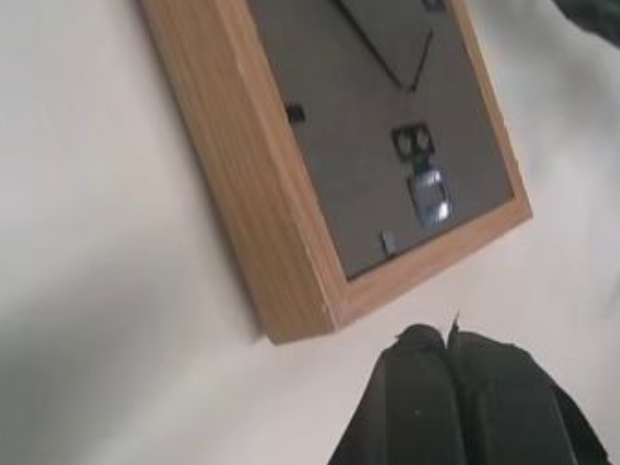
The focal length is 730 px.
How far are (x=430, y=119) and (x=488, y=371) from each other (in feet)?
0.44

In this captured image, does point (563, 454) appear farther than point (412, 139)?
No

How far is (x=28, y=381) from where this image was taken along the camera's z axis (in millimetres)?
128

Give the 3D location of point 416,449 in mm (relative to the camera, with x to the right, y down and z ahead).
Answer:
(10, 20, 65)

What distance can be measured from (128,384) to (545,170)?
224mm

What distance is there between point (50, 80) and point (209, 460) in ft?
0.27

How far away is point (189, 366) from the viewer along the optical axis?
0.506 ft

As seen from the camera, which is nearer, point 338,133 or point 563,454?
point 563,454

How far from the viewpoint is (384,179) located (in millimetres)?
179

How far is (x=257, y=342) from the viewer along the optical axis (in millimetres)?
169

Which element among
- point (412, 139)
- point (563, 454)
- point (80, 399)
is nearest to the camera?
point (563, 454)

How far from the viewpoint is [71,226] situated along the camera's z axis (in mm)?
142

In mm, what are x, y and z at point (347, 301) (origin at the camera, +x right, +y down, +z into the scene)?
(8, 15, 157)

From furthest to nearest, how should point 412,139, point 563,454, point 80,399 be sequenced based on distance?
point 412,139 → point 80,399 → point 563,454

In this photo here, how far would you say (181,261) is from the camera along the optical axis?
15.9 cm

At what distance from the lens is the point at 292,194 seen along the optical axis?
0.15m

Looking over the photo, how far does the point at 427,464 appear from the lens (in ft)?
0.21

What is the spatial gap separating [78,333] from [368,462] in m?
0.09

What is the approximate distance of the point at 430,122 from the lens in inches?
7.98

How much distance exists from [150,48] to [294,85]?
0.107 ft

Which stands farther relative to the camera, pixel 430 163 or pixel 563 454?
pixel 430 163

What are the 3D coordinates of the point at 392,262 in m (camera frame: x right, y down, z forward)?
(0.020, 0.007, 0.173)

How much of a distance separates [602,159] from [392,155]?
0.735 feet
